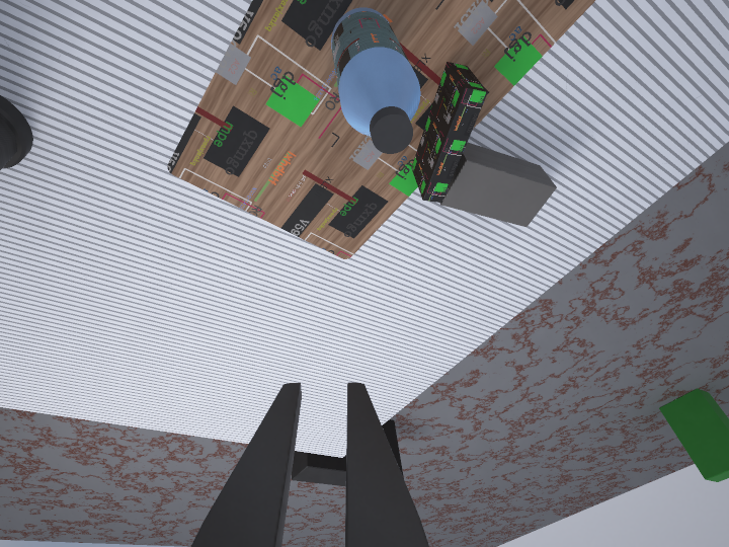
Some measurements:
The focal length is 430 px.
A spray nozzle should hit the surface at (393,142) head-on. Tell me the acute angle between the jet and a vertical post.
about 0 deg

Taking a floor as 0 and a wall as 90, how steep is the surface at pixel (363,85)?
about 64 deg

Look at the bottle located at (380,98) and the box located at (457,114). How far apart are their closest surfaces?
about 6 cm

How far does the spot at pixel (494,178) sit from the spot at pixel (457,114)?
about 12 cm

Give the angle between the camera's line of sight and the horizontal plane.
about 45 deg

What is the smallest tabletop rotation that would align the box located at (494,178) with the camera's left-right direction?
about 20 deg

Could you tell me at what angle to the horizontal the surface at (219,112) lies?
about 0 deg

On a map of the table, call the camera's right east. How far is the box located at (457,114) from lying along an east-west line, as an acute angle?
about 77 deg

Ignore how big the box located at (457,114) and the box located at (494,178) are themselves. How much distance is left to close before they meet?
about 1 cm

